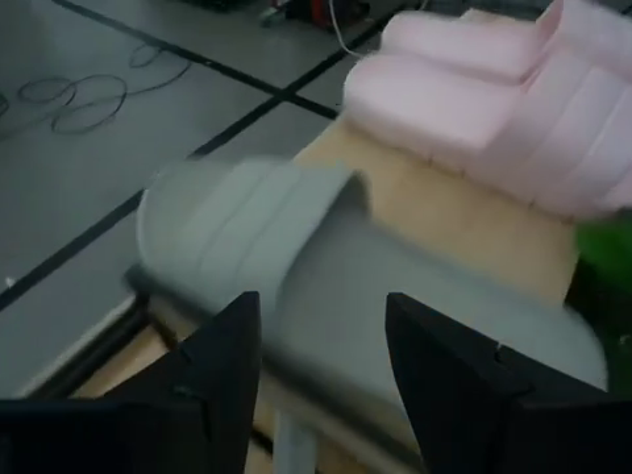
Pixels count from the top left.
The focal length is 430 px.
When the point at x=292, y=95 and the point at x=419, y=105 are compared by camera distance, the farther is the point at x=292, y=95.
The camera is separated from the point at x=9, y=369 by 1.23 meters.
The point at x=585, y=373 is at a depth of 0.19 meters.
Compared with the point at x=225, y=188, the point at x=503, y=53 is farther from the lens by 0.12 meters.
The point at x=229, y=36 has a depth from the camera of 2.63 meters.
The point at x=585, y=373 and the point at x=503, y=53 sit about 0.28 meters from each other.
